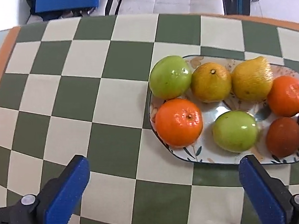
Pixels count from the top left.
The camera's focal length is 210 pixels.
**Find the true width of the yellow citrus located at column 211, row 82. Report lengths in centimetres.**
5.3 centimetres, roughly.

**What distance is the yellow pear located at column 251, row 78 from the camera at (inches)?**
Looks like 9.9 inches.

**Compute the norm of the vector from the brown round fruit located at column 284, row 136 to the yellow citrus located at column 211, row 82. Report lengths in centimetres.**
Roughly 12.1 centimetres in a straight line.

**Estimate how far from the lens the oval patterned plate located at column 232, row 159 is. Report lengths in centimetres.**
Somewhere near 25.6 centimetres.

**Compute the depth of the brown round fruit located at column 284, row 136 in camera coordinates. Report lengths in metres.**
Depth: 0.232 metres.

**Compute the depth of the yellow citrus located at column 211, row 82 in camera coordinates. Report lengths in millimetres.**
Approximately 254 millimetres.

